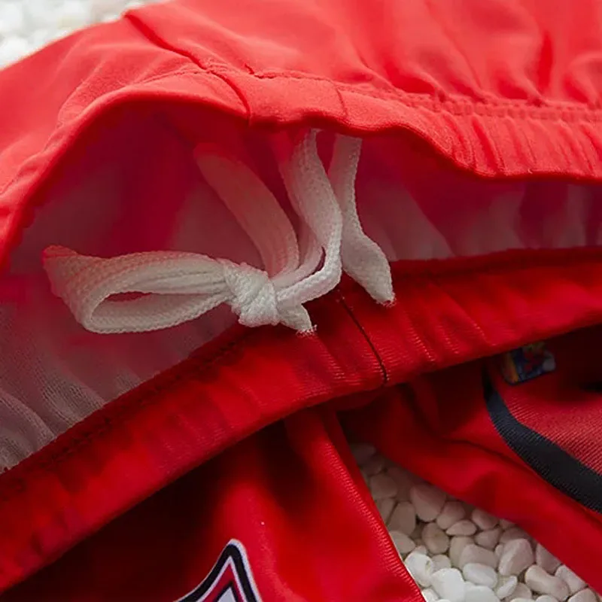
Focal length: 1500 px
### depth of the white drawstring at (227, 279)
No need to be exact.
44 cm

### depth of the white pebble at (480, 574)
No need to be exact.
48 cm

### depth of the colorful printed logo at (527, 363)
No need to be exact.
50 cm

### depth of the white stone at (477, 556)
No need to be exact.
48 cm

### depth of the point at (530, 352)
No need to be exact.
51 cm

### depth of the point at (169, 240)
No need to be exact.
47 cm

